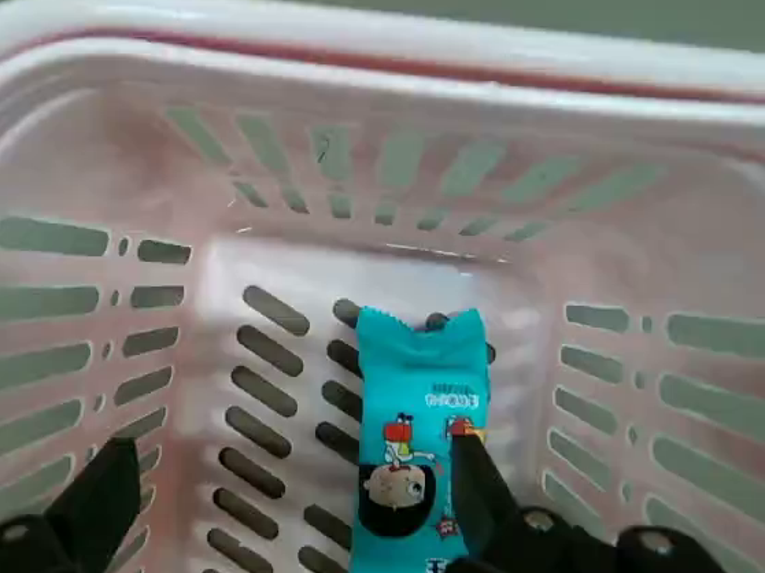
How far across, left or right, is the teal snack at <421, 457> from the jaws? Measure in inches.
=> Right by 1.7 in
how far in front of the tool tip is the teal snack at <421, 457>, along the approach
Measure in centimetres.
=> 3.7 cm
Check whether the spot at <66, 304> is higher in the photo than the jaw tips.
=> Yes
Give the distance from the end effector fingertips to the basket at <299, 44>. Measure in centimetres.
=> 11.2 cm
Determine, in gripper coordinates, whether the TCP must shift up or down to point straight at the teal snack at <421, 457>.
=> Down
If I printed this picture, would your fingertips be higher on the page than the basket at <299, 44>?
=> No
